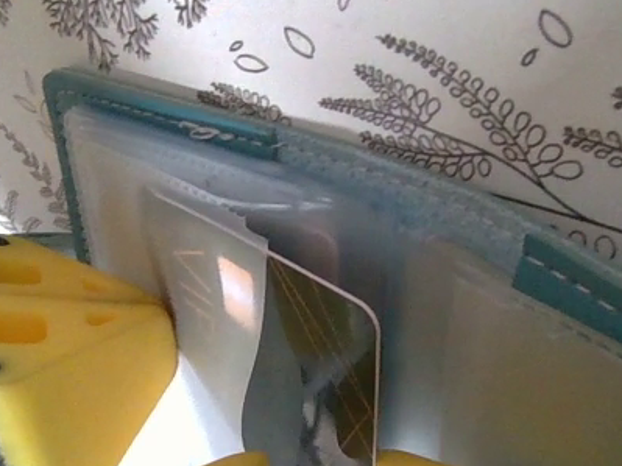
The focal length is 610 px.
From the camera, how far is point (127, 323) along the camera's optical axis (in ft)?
0.347

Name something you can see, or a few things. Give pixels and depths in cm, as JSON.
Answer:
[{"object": "dark credit card", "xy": [331, 387], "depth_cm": 9.7}]

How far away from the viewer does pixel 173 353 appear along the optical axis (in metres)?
0.118

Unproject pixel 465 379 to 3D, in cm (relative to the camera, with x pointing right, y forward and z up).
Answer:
(2.1, 8.2, -2.0)

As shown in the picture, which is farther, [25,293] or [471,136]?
[25,293]

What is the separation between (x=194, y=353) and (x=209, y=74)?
0.176ft

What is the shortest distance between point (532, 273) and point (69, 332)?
0.233 feet

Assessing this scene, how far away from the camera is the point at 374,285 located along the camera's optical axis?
87mm

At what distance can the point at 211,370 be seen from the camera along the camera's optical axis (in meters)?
0.118

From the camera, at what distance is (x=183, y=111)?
0.103 metres

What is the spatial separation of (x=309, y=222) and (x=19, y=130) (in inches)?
3.52

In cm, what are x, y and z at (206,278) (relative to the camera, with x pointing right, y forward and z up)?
(-1.8, 10.8, -0.8)

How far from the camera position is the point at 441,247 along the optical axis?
0.260 ft

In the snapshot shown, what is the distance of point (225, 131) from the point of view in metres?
0.099

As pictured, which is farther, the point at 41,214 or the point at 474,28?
the point at 41,214

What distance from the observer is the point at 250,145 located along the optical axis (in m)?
0.096

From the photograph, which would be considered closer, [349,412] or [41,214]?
[349,412]

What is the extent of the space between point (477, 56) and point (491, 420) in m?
0.047
